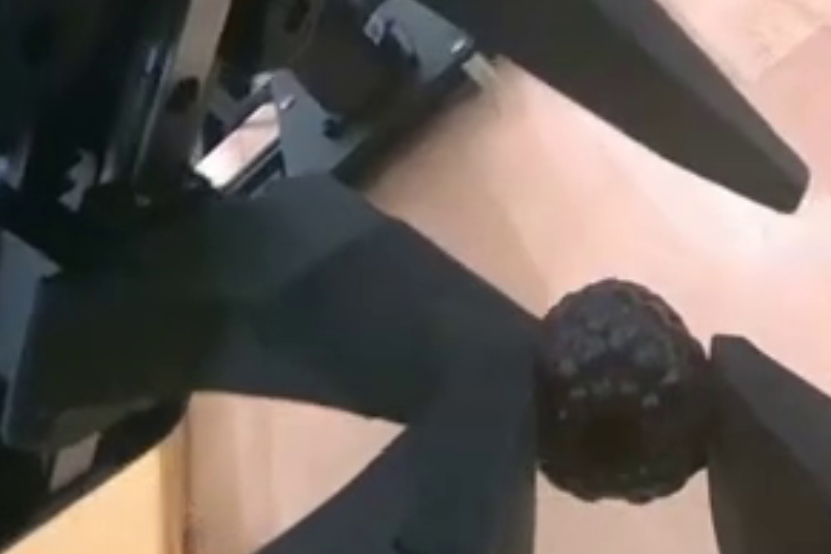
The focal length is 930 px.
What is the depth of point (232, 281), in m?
0.129
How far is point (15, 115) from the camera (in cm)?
11.6
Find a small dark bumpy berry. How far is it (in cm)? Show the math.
Pixel: (623, 386)
Endpoints: (619, 497), (631, 283)
Span in pixels = √((631 − 619)² + (497 − 283)²) = 214 px
Actual span ≈ 2.4 cm
Depth = focal length × actual span ÷ span in pixels = 930 × 2.4 ÷ 214 = 10.4 cm
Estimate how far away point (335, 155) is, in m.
0.465
